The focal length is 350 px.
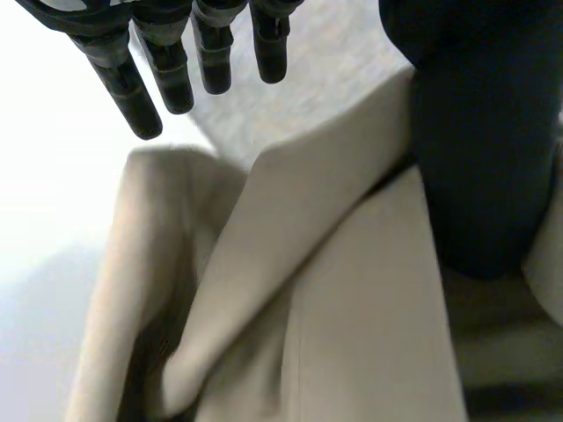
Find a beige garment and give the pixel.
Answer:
(334, 291)

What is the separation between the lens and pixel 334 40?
0.508 metres

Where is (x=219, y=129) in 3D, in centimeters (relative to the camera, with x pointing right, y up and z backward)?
(-10.1, 13.6, -55.7)

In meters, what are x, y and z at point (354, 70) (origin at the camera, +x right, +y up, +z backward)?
(0.110, 0.218, -0.522)

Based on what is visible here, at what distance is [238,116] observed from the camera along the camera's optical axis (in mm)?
549

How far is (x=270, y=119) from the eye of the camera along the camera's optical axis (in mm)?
550

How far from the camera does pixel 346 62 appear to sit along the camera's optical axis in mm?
518

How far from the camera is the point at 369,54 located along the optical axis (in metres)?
0.513

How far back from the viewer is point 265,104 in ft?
1.777

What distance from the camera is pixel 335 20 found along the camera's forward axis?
1.640 feet

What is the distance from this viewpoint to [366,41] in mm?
508
